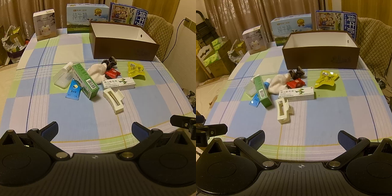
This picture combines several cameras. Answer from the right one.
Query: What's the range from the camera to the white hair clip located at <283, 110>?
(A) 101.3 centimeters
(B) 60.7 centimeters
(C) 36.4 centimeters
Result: C
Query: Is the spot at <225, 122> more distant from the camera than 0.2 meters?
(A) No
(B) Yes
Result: B
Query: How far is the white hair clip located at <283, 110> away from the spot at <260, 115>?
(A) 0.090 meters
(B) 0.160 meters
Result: A
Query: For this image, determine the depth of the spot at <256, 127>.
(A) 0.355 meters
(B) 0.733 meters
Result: A
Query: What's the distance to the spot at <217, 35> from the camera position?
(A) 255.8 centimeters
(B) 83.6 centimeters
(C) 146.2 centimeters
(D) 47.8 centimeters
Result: C
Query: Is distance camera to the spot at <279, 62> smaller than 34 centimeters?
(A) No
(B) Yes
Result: A
